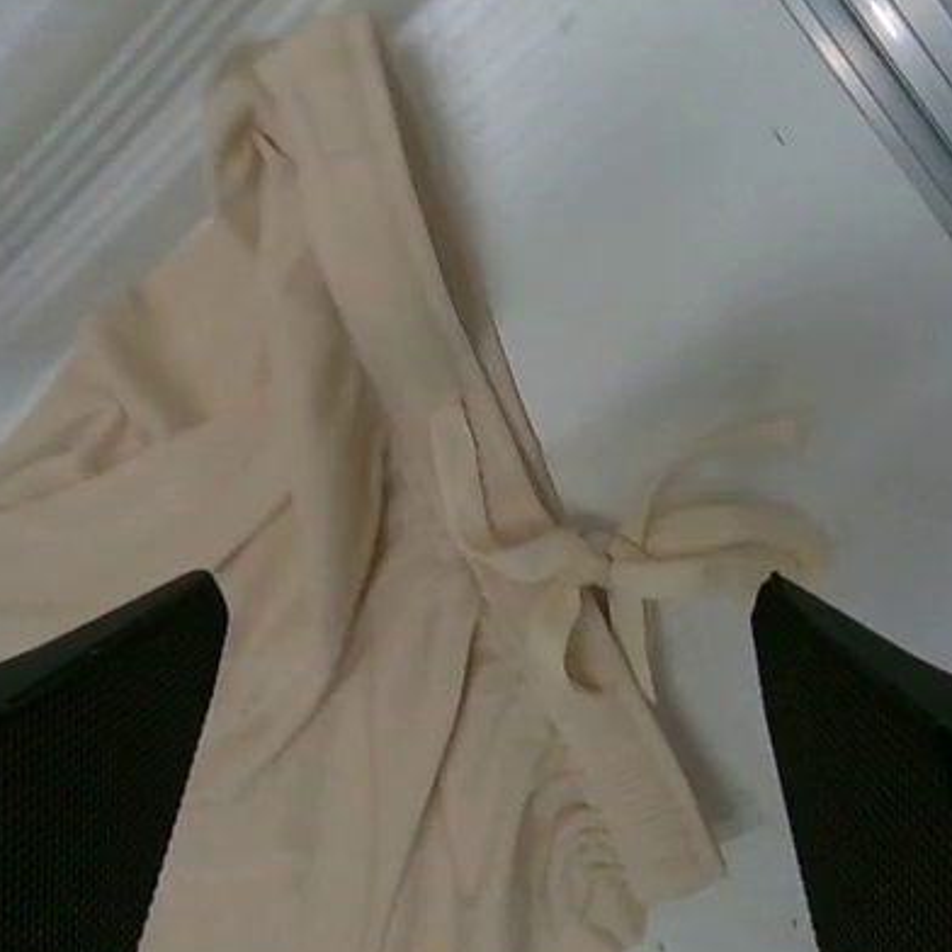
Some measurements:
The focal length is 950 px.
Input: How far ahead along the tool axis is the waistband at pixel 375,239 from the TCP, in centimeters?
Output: 17
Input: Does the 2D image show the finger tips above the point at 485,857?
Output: yes
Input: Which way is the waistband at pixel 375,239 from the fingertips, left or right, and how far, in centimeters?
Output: 4 to the left
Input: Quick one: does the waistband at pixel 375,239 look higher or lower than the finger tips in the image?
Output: higher
